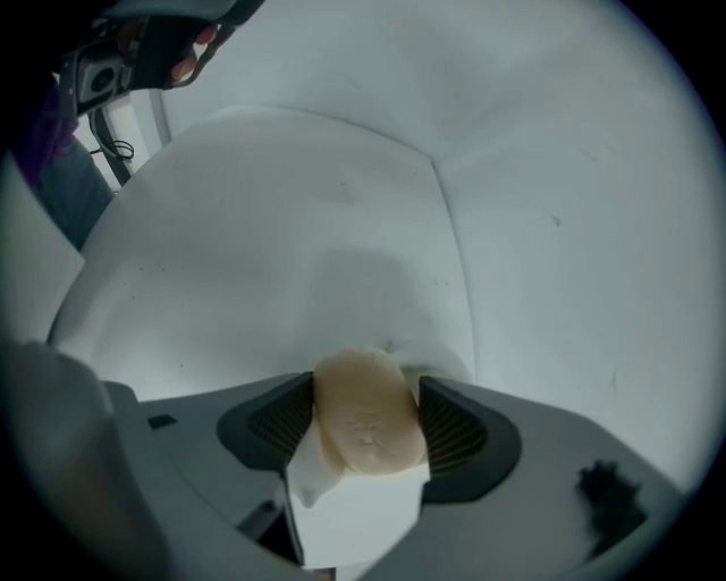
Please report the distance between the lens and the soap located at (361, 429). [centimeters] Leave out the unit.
7.5

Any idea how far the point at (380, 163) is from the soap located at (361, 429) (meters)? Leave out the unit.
0.374

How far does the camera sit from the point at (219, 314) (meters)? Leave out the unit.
0.129

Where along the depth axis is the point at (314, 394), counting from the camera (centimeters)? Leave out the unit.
8.6

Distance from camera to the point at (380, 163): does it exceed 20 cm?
Yes.

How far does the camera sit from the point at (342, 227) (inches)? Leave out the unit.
7.9

